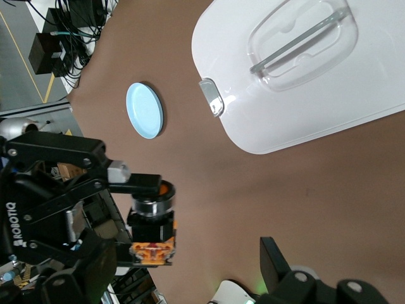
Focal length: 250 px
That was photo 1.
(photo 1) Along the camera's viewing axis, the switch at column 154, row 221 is 325 mm out.
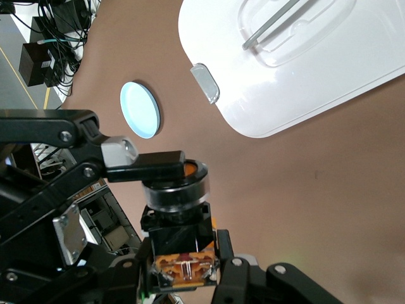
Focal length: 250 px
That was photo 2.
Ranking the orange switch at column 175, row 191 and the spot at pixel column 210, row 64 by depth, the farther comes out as the spot at pixel column 210, row 64.
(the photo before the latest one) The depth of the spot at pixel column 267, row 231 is 633 mm.
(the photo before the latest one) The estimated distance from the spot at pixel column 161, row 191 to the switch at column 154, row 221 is 42 mm.
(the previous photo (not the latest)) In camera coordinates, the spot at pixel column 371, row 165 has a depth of 419 mm.
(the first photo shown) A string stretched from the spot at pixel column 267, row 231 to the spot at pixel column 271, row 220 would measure 41 mm.
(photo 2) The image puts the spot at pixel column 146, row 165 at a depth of 136 mm.
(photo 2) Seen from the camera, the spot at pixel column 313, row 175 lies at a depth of 497 mm.
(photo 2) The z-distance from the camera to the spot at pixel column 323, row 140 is 457 mm.
